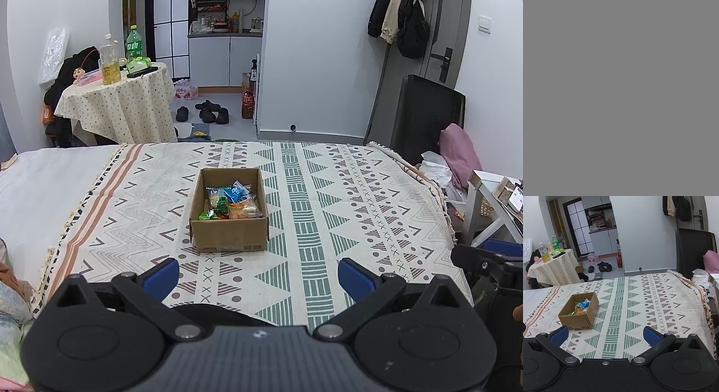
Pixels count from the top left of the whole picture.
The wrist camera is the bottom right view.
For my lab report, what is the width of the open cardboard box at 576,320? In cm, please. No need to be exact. I'd say 19 cm.
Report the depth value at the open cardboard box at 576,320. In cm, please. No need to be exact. Maybe 51 cm.
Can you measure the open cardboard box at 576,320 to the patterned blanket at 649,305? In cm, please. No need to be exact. I get 38 cm.
